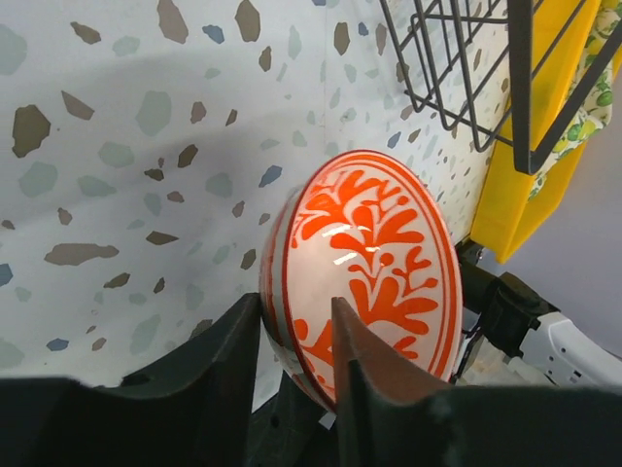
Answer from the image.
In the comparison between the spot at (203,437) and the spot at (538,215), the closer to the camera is the spot at (203,437).
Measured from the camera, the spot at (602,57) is 10.7 inches away.
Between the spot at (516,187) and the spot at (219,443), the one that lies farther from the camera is the spot at (516,187).
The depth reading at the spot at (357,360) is 3.2 inches.
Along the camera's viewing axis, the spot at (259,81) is 8.2 inches out.
